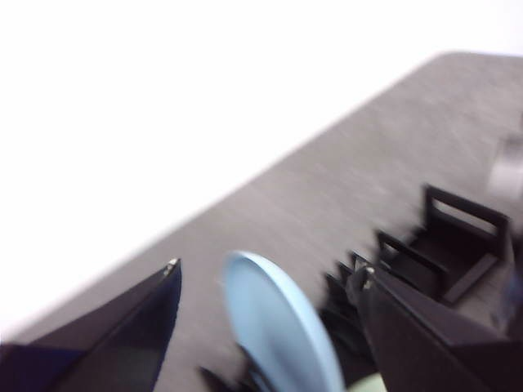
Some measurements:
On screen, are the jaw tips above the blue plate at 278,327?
yes
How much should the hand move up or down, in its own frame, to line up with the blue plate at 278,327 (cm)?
down by 21.1
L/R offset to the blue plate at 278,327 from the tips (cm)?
right by 1.2
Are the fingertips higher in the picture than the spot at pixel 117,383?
yes
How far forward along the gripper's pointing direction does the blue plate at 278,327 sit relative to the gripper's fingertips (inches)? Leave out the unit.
8.8
